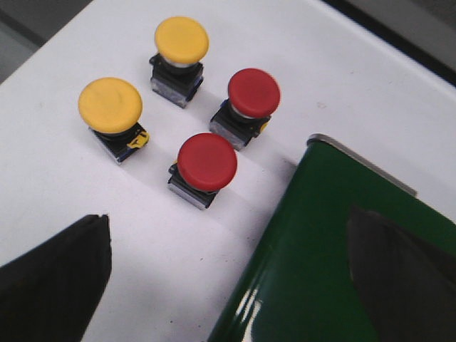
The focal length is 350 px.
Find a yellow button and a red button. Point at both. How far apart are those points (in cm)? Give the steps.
Yellow button: pixel (110, 101), depth ≈ 21.8 cm
Red button: pixel (206, 158), depth ≈ 21.6 cm
Offset across the image ≈ 7.0 cm
Depth offset = 21.8 − 21.6 = 0.2 cm
Straight-line distance = √(offset across the image² + depth offset²) = √(7.0² + 0.2²) = 7.0 cm
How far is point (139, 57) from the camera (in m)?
0.313
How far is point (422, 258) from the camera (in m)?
0.073
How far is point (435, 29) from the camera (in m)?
0.344
